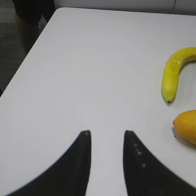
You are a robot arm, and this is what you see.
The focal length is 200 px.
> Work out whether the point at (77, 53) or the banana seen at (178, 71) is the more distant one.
the point at (77, 53)
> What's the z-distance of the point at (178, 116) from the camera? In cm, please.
roughly 32.7 centimeters
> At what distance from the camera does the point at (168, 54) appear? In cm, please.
roughly 47.1 centimeters
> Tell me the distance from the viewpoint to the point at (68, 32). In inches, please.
roughly 21.6 inches
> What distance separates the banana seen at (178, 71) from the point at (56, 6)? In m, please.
roughly 0.458 meters
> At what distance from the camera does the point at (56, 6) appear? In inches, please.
roughly 25.5 inches
